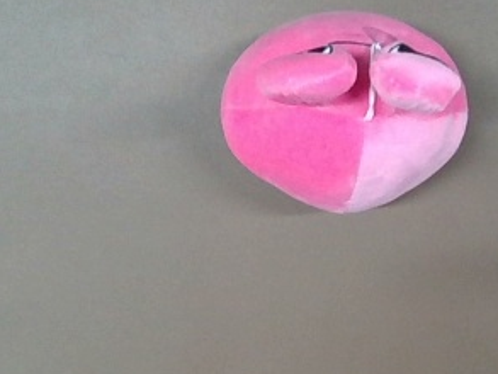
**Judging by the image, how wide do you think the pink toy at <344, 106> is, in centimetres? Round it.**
About 17 centimetres

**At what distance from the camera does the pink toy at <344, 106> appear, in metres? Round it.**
About 0.43 metres

